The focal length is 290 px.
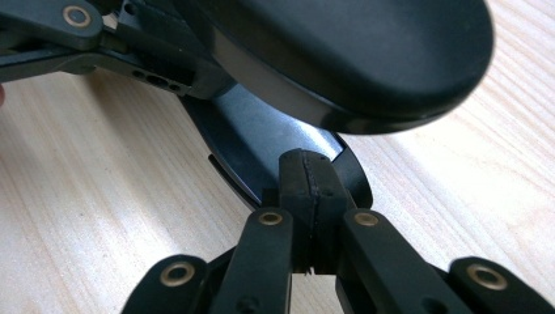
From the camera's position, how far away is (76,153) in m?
0.13

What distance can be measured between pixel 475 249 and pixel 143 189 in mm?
149

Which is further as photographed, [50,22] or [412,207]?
[412,207]

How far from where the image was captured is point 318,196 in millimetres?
74

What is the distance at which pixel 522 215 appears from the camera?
12.9 cm

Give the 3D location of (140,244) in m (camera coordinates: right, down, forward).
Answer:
(-0.058, 0.037, 0.119)

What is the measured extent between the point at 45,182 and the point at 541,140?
239mm

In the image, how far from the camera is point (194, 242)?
12.0 cm

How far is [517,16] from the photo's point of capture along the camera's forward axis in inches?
6.70

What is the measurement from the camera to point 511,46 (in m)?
0.16

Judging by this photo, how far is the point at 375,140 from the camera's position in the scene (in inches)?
5.47

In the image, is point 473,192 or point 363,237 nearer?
point 363,237

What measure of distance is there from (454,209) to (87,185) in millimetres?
167

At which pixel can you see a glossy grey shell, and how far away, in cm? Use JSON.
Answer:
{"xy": [262, 138], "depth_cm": 12.3}

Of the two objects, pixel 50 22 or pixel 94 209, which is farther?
pixel 94 209

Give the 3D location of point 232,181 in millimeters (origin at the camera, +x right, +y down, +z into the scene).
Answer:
(-20, 11, 126)

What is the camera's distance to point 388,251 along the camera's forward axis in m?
0.06

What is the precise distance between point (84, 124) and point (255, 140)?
86 mm
